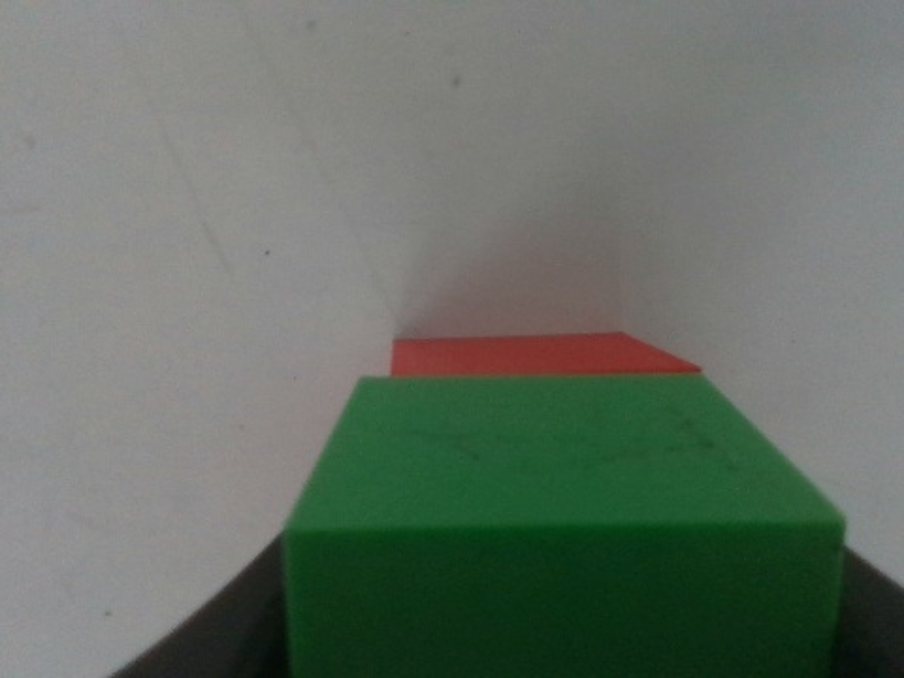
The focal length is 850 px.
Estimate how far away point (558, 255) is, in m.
0.177
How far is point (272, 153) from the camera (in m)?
0.169
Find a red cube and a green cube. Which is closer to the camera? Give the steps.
Red cube: pixel (541, 355), depth ~ 17.1 cm
Green cube: pixel (565, 528), depth ~ 8.3 cm
Depths: 8.3 < 17.1
Answer: green cube
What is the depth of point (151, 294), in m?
0.169
